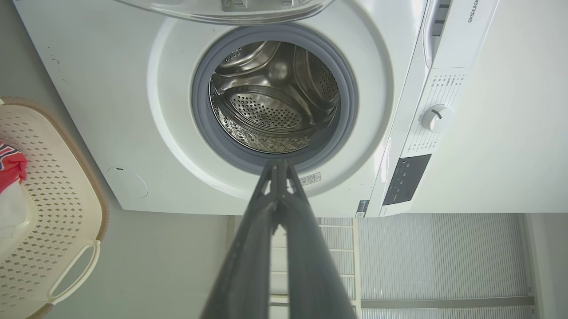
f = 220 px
the point at (78, 119) range from camera (meters):
0.474
depth reading for the point at (126, 139) (meters):
0.497
measured depth of the point at (461, 33) (meters):
0.358
depth of the point at (99, 139) (meters):
0.502
nearer item, the point at (195, 266) vs the point at (436, 38):
point at (436, 38)
